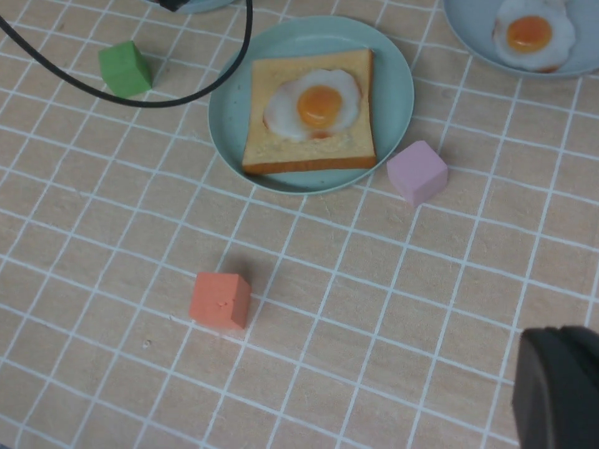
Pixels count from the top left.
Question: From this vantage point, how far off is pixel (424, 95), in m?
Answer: Around 0.506 meters.

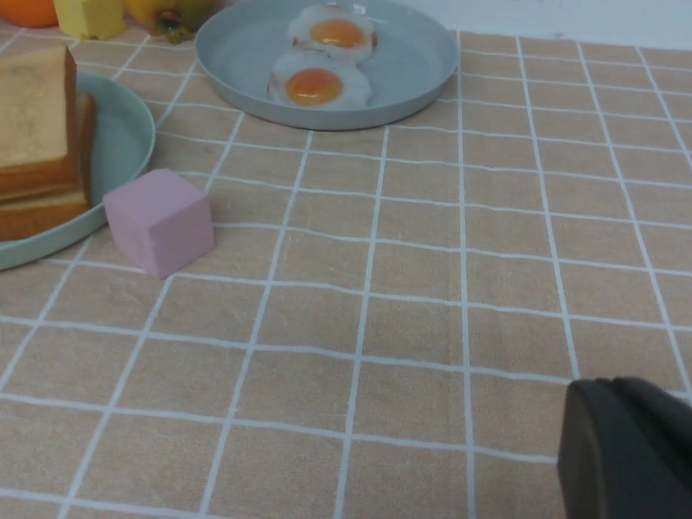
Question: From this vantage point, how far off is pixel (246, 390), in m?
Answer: Around 0.272 meters.

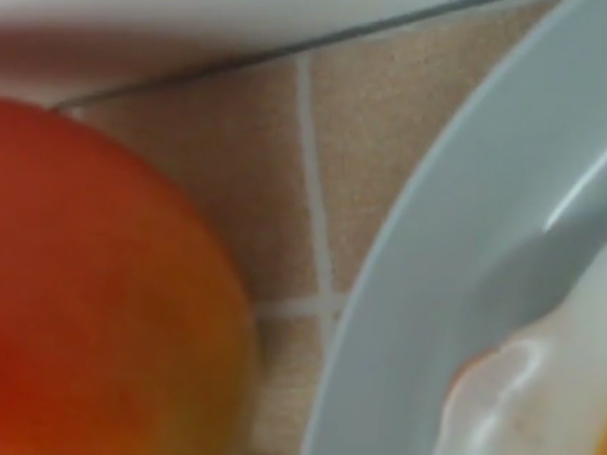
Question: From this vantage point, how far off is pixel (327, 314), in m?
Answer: Around 0.190 meters.

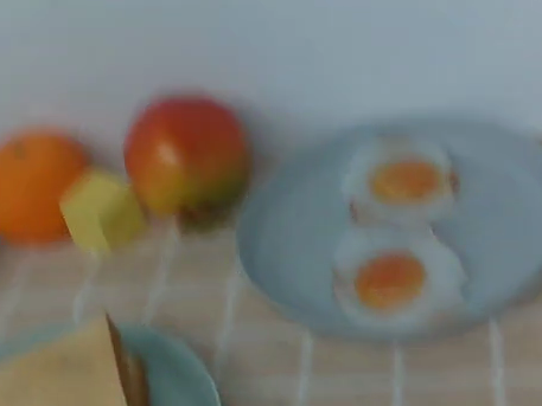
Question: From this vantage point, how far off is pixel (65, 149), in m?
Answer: Around 0.673 meters.

